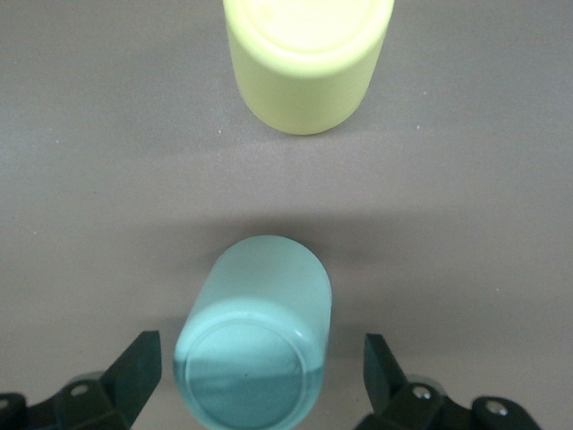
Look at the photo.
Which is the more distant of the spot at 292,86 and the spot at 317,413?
the spot at 317,413
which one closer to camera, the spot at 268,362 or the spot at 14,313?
the spot at 268,362
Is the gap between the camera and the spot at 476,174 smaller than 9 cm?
nope
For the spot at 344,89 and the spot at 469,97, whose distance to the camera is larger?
the spot at 469,97
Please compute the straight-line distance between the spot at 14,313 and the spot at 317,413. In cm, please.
19.6 cm
